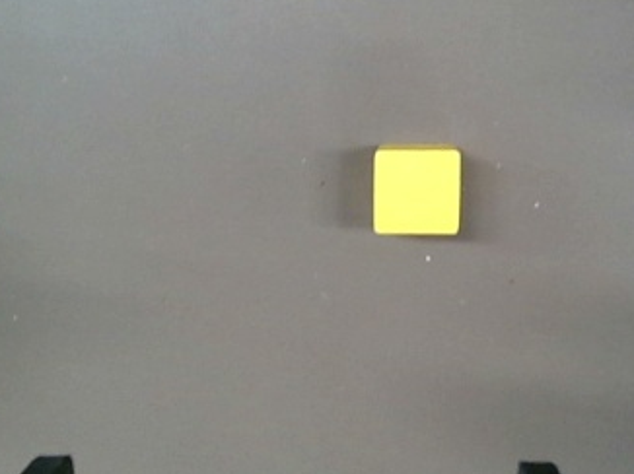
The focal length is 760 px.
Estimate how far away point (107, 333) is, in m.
0.518
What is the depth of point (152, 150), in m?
0.495
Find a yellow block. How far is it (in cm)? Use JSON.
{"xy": [415, 175], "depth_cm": 44.0}
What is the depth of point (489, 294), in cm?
49.4
